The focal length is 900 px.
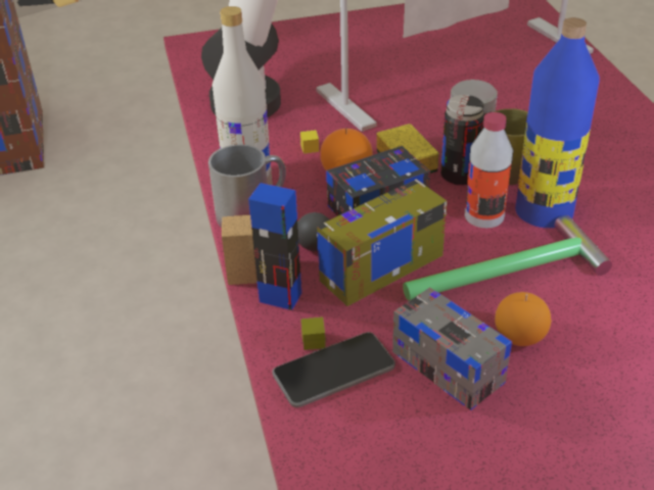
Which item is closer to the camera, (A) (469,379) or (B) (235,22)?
(A) (469,379)

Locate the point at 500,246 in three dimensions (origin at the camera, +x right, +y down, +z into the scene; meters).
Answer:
(0.253, 0.002, 1.314)

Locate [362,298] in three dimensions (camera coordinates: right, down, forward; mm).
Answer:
(48, 74, 1236)

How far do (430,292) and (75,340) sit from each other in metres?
1.478

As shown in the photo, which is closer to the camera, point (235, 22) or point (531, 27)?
point (235, 22)

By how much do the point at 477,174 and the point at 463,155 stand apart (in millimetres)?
100

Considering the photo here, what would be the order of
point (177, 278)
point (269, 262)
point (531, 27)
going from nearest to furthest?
point (269, 262)
point (531, 27)
point (177, 278)

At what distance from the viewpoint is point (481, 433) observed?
3.465 ft

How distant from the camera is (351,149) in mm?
1399

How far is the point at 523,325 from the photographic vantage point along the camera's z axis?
1.119 metres

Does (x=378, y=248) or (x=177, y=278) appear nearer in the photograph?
(x=378, y=248)

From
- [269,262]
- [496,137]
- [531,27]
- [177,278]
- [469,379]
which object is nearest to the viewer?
[469,379]

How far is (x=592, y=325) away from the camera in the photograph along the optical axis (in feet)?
3.894

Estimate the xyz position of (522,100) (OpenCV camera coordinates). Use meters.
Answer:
(0.353, -0.261, 1.624)

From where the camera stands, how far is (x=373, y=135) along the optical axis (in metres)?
1.549

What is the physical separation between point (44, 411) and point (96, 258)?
56.8cm

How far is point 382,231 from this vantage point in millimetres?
1189

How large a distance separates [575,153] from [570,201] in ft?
0.290

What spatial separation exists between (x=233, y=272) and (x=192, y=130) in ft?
1.373

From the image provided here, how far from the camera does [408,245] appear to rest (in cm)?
123.6

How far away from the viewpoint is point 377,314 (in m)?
1.212

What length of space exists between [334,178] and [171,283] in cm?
128.9

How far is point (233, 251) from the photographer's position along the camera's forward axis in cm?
122.7
